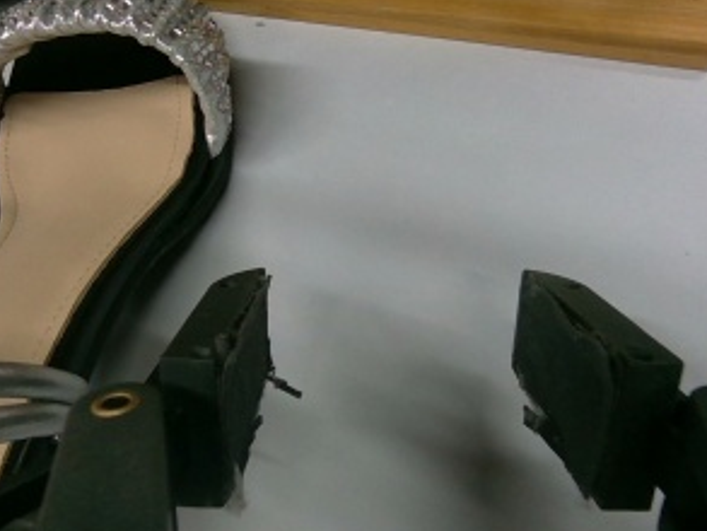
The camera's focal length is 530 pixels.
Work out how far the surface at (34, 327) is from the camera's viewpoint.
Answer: Somewhere near 111 mm.
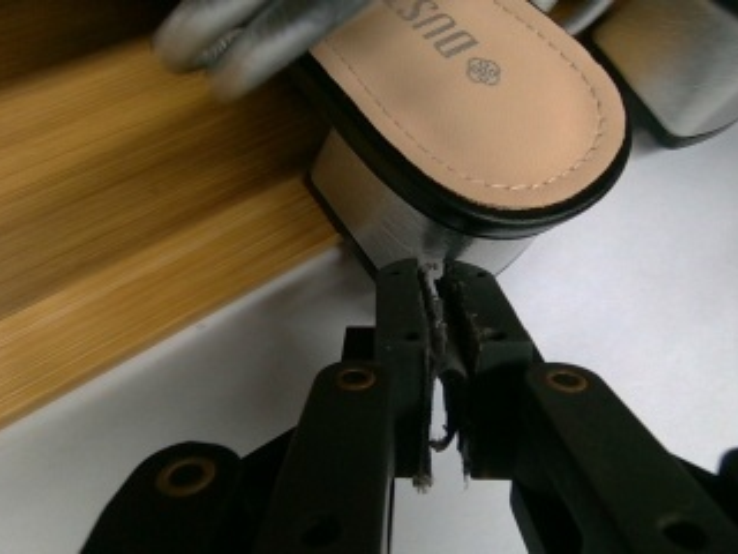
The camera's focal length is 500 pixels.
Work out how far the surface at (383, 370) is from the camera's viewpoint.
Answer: Somewhere near 72 mm.
